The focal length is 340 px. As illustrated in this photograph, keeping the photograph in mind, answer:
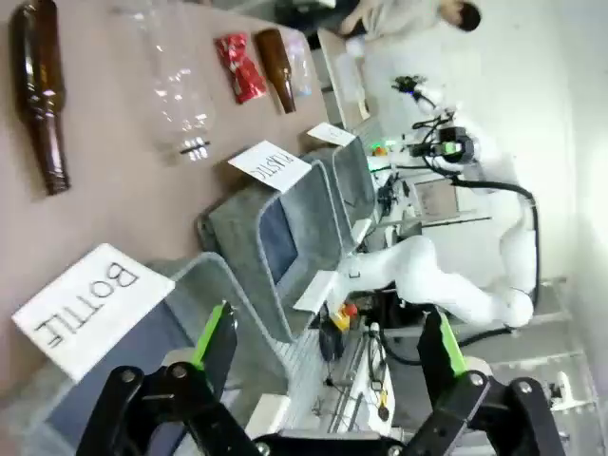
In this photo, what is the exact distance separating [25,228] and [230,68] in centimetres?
44.4

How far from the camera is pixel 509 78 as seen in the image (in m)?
2.61

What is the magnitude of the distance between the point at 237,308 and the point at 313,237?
1.213ft

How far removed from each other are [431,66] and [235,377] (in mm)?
3226

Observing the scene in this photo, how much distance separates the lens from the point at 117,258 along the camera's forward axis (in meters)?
0.29

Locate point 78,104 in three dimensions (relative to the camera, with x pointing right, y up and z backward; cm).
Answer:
(-24.9, 15.1, -28.6)

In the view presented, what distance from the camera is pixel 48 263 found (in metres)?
0.25

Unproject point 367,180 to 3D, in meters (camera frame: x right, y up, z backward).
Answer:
(0.167, 0.192, -0.996)

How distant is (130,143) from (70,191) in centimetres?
10.7

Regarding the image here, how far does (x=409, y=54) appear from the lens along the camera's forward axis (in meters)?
2.77

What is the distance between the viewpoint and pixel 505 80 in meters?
2.63

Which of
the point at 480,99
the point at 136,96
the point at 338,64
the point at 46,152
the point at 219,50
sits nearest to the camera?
the point at 46,152

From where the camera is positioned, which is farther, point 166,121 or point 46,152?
point 166,121

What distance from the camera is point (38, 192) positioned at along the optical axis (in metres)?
0.24

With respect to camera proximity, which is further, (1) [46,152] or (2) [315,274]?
(2) [315,274]

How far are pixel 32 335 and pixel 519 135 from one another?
11.956ft

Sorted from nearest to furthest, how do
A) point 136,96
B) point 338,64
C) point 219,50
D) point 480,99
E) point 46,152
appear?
1. point 46,152
2. point 136,96
3. point 219,50
4. point 338,64
5. point 480,99

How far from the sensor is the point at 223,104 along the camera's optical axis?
547 millimetres

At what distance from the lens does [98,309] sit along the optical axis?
0.25 metres

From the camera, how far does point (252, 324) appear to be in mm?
393

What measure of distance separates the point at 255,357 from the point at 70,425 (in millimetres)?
244

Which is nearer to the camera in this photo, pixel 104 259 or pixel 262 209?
pixel 104 259

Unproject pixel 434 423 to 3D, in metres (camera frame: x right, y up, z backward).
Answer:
(0.031, -0.045, -0.075)
